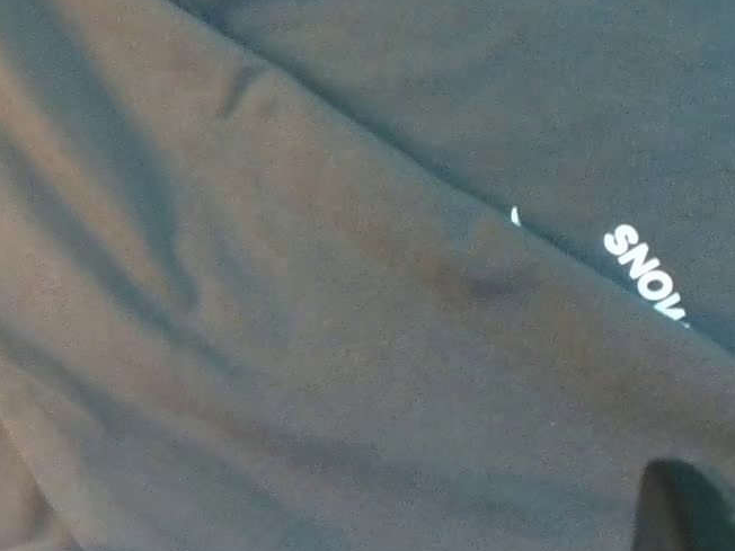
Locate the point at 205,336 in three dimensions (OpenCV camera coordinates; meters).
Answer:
(-0.050, 0.019, 0.313)

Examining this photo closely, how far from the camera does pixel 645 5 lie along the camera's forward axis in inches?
12.86

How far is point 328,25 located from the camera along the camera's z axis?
0.34m

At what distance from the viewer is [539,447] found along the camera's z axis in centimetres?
28.8

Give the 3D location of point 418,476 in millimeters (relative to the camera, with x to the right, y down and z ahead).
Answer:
(15, 57, 291)

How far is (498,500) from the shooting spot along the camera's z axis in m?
0.28

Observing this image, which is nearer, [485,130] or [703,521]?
[703,521]

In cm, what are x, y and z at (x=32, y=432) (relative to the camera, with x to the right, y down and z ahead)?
(-10.2, 4.8, 31.2)

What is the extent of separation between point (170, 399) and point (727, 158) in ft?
0.60

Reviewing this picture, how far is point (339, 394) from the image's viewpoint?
11.86 inches

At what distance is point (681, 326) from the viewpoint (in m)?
0.29

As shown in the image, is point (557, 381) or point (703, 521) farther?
point (557, 381)

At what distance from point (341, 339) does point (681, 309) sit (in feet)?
0.33

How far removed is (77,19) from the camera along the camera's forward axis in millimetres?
356

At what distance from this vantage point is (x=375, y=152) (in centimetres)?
32.4

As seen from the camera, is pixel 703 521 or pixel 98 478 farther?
pixel 98 478

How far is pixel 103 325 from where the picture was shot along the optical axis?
1.048 feet

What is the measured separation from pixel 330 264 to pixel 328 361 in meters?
0.03

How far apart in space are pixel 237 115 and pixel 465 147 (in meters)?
0.08

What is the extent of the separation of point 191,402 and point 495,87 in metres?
0.14

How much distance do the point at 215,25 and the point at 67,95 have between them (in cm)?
5.6
